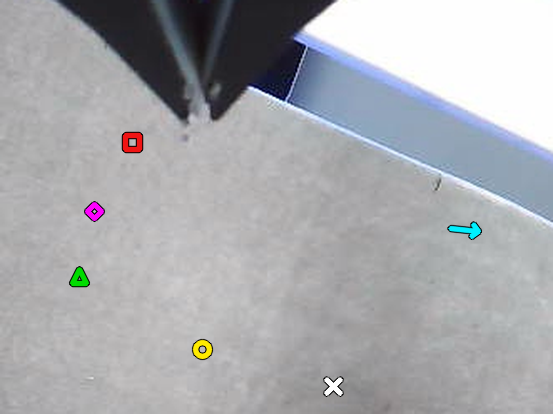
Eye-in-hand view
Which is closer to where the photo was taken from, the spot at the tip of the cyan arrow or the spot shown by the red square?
The spot shown by the red square.
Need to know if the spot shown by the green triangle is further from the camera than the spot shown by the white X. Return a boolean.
False
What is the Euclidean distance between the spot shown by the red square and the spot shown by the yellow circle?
Roughly 12.0cm.
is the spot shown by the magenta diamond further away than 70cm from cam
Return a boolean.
False
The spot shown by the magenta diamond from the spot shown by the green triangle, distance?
Roughly 3.4cm.
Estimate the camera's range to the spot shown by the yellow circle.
Roughly 41.1cm.
